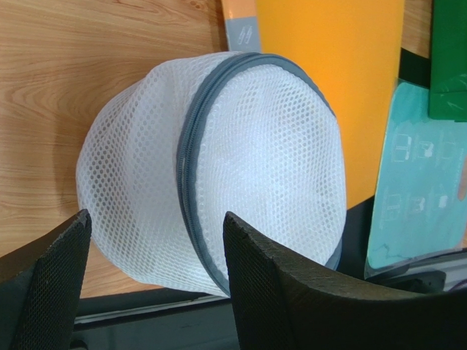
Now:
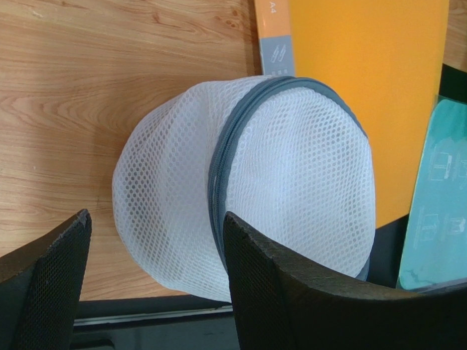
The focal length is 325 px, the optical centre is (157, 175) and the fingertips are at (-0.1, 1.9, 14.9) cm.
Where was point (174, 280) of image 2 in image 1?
[146, 273]
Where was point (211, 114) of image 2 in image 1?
[176, 93]
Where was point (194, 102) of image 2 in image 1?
[158, 82]
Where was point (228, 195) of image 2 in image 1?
[198, 177]
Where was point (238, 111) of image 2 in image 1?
[206, 87]
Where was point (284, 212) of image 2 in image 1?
[257, 195]
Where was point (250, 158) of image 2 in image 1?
[220, 138]
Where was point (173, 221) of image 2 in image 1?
[142, 211]
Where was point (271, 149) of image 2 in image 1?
[241, 129]
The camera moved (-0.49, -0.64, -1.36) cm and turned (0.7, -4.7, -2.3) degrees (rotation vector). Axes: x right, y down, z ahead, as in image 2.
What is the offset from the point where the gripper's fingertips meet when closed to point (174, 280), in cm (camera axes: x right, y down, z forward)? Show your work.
Same point in image 1: (146, 273)
Lens distortion: small
Corrected for the turn = (146, 273) rotated by (-0.7, 4.7, 2.3) degrees = (169, 277)
Shift in x = 169 − 174 = -5 px, too small to triangulate
Estimated depth ≈ 22.6 cm
Right of the camera = (x − centre x) × depth / focal length = (174 − 157) × 22.6 / 325 = 1.2 cm
Down from the camera = (y − centre y) × depth / focal length = (280 − 175) × 22.6 / 325 = 7.3 cm
Offset = (right, down, depth) − fingertips = (1.2, 7.3, 22.6) − (-0.1, 1.9, 14.9) = (1.3, 5.4, 7.7) cm
Between the fingers? no
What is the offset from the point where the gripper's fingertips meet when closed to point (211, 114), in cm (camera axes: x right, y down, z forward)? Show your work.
Same point in image 1: (176, 93)
Lens distortion: small
Corrected for the turn = (176, 93) rotated by (-0.7, 4.7, 2.3) degrees = (206, 98)
Shift in y = 98 − 114 = -16 px
Pixels from centre = 98 − 175 = -77 px
Depth = (focal length × move down − pixels from centre × move ahead) / shift = (325 × (-0.64) − (-77) × (-1.36)) / (-16) = (-208 − 104.72) / (-16) = -312.72 / (-16) = 19.5 cm
Right of the camera = (x − centre x) × depth / focal length = (211 − 157) × 19.5 / 325 = 3.2 cm
Down from the camera = (y − centre y) × depth / focal length = (114 − 175) × 19.5 / 325 = -3.7 cm
Offset = (right, down, depth) − fingertips = (3.2, -3.7, 19.5) − (-0.1, 1.9, 14.9) = (3.3, -5.6, 4.6) cm
Between the fingers? no
